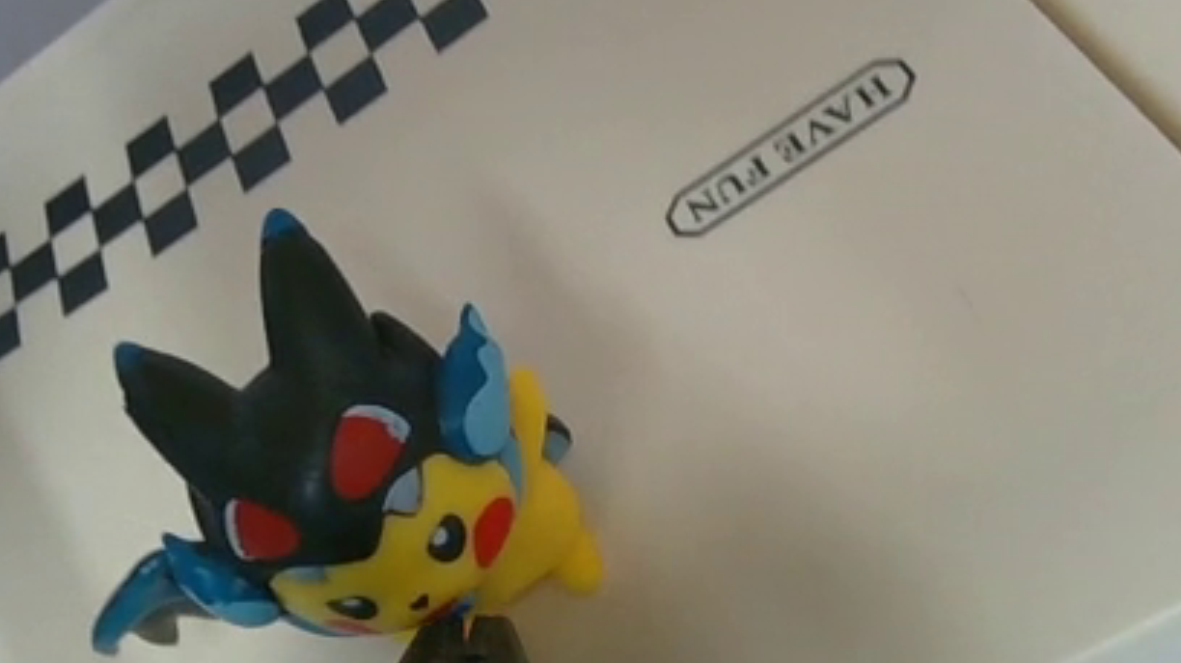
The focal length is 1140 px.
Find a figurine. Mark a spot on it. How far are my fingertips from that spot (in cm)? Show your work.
Where the fingertips would meet: pixel (470, 643), depth: about 14.9 cm
Figurine: pixel (351, 487), depth: about 12.6 cm
Forward = object depth - fingertip depth = 12.6 - 14.9 = -2.3 cm
Right of the fingertips: about -1.2 cm
Down from the fingertips: about -2.0 cm
Distance = sqrt(forward^2 + right^2 + down^2) = sqrt((-2.3)^2 + (-1.2)^2 + (-2.0)^2) = 3.3 cm
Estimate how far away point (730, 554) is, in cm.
15.2
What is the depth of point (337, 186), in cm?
21.7
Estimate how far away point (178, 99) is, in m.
0.25
